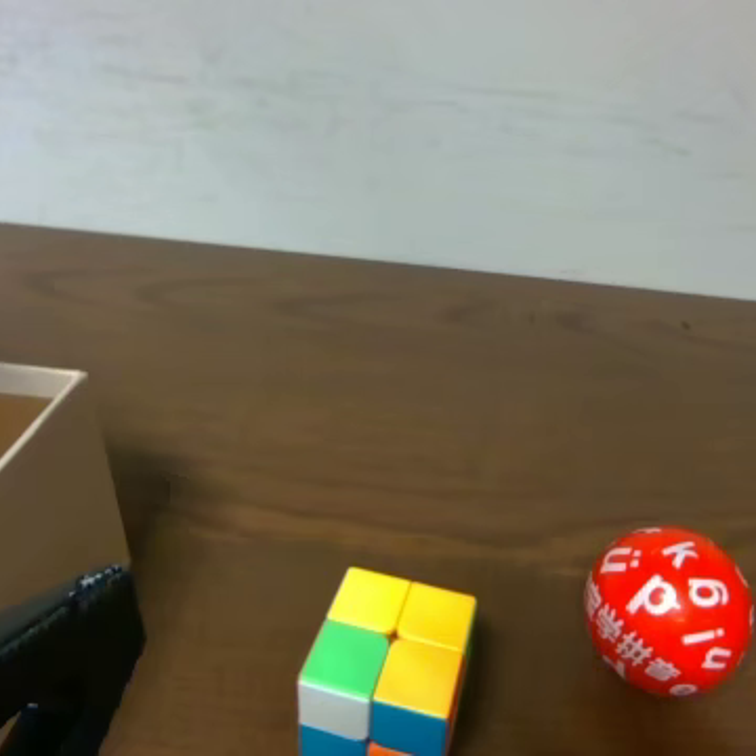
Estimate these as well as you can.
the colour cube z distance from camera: 22 cm.
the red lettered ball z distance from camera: 24 cm.
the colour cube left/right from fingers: Left 2 cm.
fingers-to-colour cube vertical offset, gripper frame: Down 10 cm.
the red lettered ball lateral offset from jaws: Right 8 cm.
